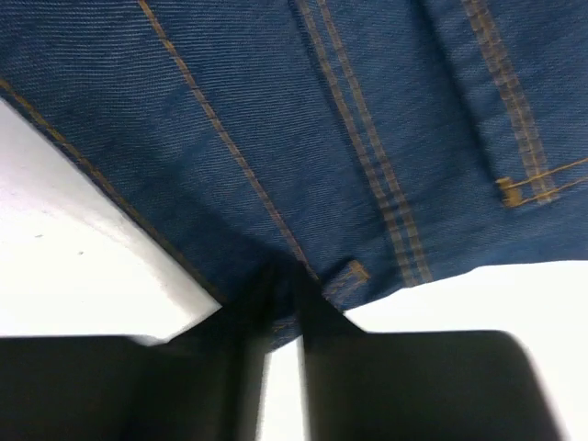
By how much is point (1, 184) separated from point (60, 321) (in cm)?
5.3

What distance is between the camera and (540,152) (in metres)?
0.121

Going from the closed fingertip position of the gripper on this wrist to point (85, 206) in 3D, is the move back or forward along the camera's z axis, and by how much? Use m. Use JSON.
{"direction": "back", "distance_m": 0.027}

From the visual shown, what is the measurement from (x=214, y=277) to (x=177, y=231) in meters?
0.024

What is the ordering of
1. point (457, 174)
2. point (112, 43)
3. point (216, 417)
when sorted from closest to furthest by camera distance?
point (216, 417)
point (112, 43)
point (457, 174)

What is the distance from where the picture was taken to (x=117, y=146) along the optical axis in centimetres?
11.0

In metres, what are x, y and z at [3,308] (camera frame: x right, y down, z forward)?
(-0.102, 0.030, 0.125)

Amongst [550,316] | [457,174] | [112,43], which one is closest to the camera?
[112,43]

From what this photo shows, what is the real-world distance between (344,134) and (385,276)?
0.060 m

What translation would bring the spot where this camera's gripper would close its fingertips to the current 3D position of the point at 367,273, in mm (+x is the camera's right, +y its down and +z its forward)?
(35, 1, 1)

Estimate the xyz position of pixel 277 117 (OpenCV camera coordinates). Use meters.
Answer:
(-0.006, -0.036, 0.122)

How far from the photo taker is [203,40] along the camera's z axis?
0.107m

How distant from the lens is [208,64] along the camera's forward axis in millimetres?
110

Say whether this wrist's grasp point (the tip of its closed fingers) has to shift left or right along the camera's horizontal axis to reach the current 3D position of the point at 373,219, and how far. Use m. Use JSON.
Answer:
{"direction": "right", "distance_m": 0.036}

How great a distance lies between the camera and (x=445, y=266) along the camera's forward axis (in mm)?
144

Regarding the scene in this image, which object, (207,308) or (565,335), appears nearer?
(207,308)

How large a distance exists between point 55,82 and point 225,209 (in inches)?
2.43

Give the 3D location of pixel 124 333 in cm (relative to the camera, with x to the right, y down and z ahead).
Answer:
(-6.8, 4.3, 14.2)

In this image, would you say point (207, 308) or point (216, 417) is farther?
point (207, 308)

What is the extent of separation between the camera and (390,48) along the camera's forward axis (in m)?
0.120

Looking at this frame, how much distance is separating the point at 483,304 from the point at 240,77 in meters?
0.180

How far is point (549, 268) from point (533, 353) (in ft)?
0.204

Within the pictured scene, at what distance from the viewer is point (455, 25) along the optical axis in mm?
113

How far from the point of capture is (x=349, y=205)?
14.1cm

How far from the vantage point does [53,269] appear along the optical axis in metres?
0.126

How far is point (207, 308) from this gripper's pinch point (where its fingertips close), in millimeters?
36
